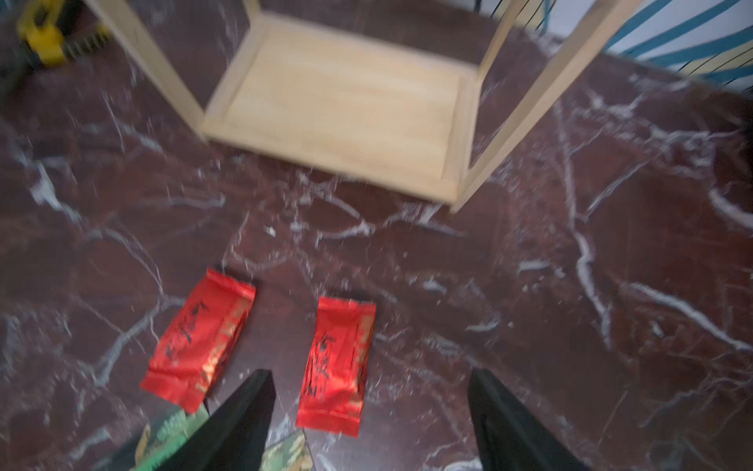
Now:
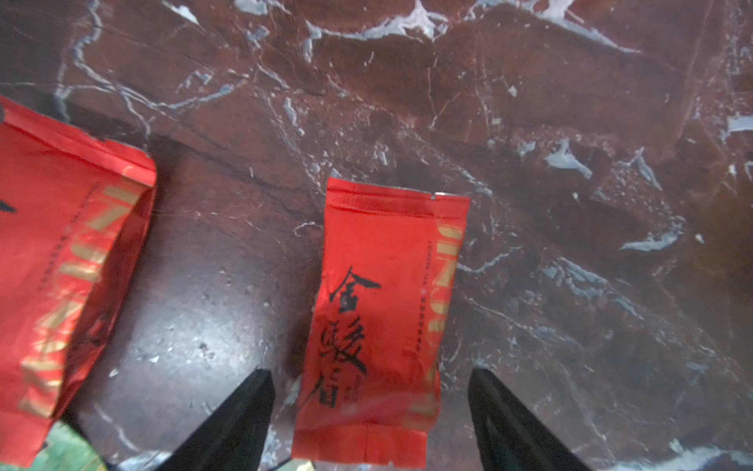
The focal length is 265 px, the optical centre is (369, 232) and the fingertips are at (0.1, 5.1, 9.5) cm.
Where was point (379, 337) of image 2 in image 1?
[334, 363]
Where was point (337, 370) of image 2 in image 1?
[317, 378]
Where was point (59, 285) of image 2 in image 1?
[219, 336]
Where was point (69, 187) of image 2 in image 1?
[226, 299]
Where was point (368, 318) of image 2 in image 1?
[330, 354]
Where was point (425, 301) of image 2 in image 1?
[355, 348]
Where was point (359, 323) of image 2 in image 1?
[326, 356]
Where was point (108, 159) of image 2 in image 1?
[238, 288]
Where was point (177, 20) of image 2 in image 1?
[268, 234]
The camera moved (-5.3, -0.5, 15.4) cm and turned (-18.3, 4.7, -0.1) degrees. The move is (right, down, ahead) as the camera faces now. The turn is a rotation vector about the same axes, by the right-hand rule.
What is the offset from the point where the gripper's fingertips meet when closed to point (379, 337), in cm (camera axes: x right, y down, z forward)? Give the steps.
Match in image 1: (334, 363)
Lens distortion: small, but non-square pixels can throw off triangulation
Depth ≈ 9.2 cm
Right of the camera ≈ 0.3 cm
Down from the camera ≈ 3.4 cm
From the fingertips = (right, down, depth) - fingertips = (0.3, 3.4, 9.2) - (0.1, 5.1, 9.5) = (0.2, -1.7, -0.3) cm
Would closing now pinch that exact spot? maybe
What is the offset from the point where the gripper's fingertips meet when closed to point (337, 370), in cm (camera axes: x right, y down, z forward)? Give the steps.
Match in image 1: (317, 378)
Lens distortion: small, but non-square pixels can throw off triangulation
Depth ≈ 9.1 cm
Right of the camera ≈ -1.1 cm
Down from the camera ≈ 4.5 cm
From the fingertips = (right, down, depth) - fingertips = (-1.1, 4.5, 9.1) - (0.1, 5.1, 9.5) = (-1.2, -0.6, -0.4) cm
Would closing now pinch that exact spot? yes
